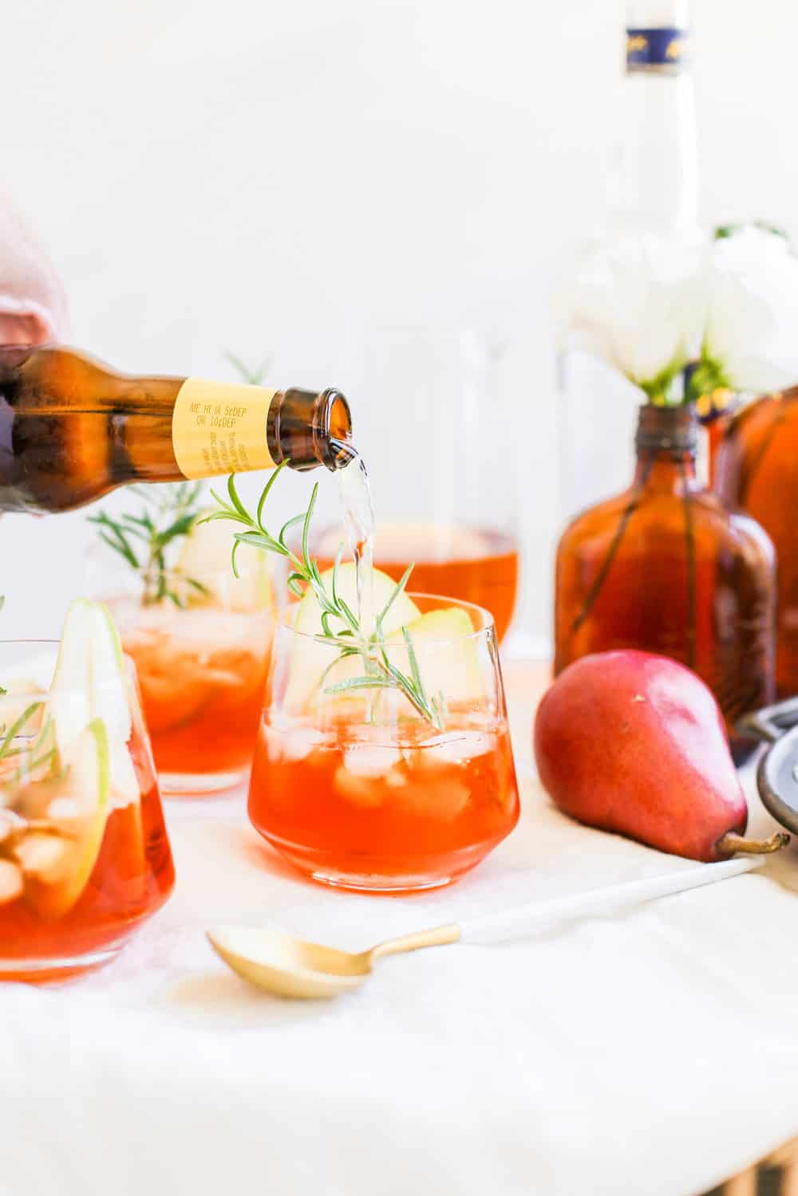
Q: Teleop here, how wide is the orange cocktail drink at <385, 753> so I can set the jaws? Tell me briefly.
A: The true width of the orange cocktail drink at <385, 753> is 90 mm.
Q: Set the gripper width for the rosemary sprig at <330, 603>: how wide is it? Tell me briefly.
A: For the rosemary sprig at <330, 603>, the width is 39 mm.
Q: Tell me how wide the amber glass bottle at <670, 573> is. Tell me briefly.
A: The width across the amber glass bottle at <670, 573> works out to 94 mm.
